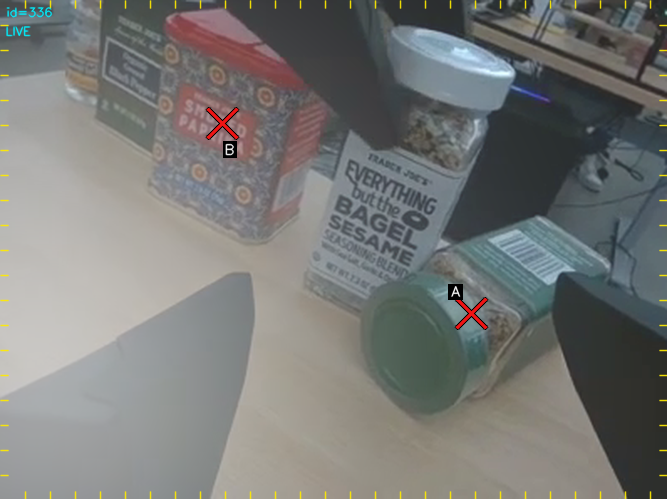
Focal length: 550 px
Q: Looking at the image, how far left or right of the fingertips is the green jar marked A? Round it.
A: 3 cm to the right
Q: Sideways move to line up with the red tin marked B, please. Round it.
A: 6 cm to the left
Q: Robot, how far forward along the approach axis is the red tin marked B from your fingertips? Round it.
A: around 13 cm
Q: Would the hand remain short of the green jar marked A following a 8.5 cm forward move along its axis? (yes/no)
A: no
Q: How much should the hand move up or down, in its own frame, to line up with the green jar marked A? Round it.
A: 4 cm down
